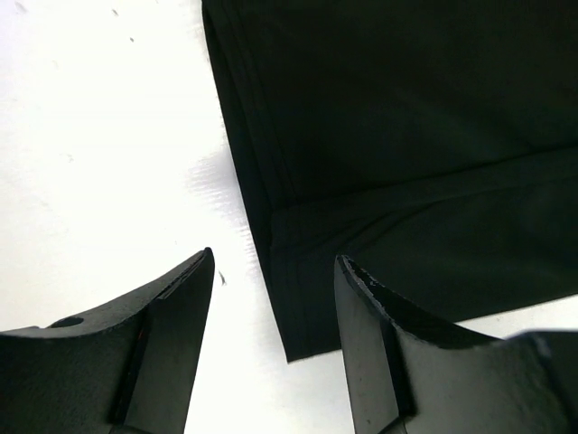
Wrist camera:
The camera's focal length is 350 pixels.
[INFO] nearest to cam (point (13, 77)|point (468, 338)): point (468, 338)
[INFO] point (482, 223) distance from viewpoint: 24.0 cm
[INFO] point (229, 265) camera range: 24.0 cm
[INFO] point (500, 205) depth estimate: 23.7 cm
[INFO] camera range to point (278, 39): 20.1 cm
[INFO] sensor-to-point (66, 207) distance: 22.2 cm
